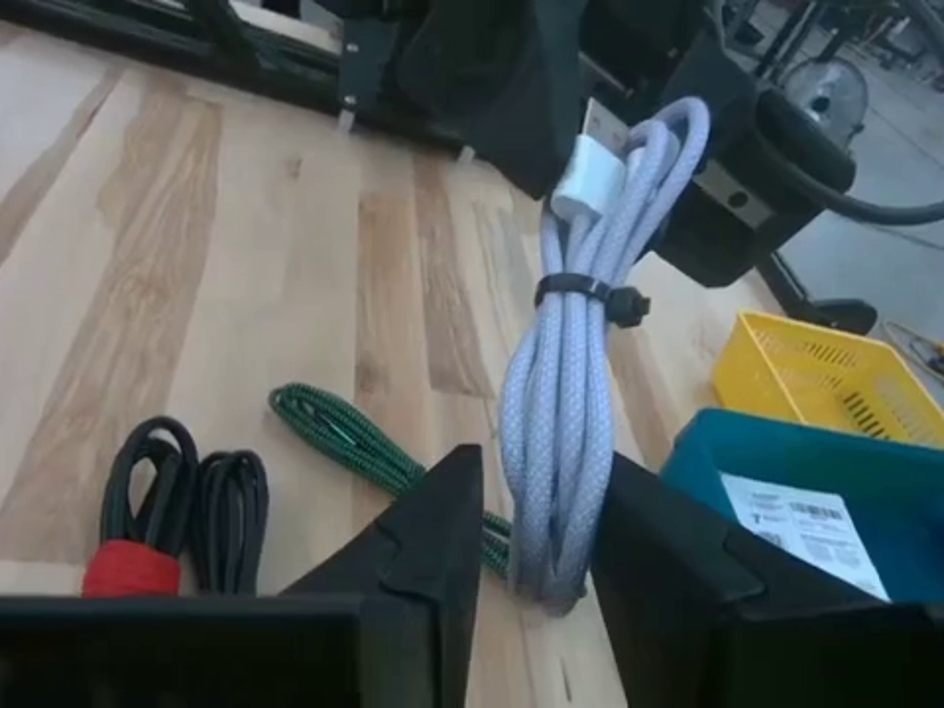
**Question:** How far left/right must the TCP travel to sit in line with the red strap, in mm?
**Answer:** Left 126 mm

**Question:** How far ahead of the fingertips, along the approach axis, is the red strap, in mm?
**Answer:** 80 mm

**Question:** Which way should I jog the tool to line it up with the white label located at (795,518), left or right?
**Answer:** Right

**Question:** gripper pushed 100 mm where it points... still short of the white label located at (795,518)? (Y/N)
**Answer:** Y

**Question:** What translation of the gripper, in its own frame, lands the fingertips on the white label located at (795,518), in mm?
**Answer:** Right 163 mm; down 144 mm; forward 193 mm

